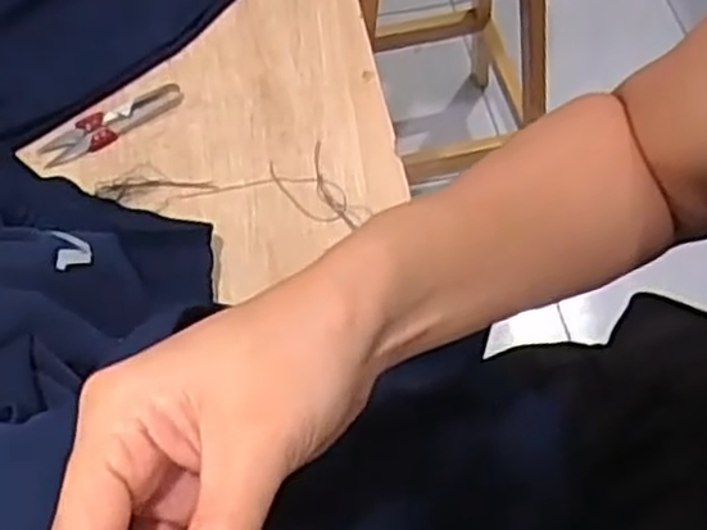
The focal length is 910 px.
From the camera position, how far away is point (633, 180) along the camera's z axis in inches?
15.92

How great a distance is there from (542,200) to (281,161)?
25.7 centimetres

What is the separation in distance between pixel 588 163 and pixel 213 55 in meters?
0.338

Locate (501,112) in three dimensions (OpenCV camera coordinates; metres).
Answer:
(0.252, -0.261, 1.553)

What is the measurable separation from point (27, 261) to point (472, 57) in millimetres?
1191

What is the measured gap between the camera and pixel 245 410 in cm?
25.1

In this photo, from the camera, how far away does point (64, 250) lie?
46.4 cm

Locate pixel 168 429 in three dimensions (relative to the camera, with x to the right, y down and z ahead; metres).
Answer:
(-0.051, 0.046, 0.252)

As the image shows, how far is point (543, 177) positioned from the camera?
0.384 metres

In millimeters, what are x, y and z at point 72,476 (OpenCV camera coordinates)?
(-76, 57, 245)

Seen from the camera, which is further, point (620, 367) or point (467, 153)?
point (467, 153)

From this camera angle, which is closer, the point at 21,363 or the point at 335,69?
the point at 21,363

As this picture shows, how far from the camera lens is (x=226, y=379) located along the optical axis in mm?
256

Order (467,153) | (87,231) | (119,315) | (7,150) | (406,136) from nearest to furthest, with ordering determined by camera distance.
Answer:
1. (119,315)
2. (87,231)
3. (7,150)
4. (467,153)
5. (406,136)

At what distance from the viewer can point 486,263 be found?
352 millimetres

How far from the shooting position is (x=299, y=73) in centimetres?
64.3

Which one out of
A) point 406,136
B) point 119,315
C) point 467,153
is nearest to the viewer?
point 119,315

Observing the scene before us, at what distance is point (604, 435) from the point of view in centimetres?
46.7

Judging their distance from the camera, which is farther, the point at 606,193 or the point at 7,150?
the point at 7,150

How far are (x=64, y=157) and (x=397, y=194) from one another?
22.5 centimetres

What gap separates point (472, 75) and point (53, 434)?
4.321ft

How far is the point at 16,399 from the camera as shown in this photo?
37.9 cm

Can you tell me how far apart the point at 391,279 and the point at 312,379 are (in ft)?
0.172
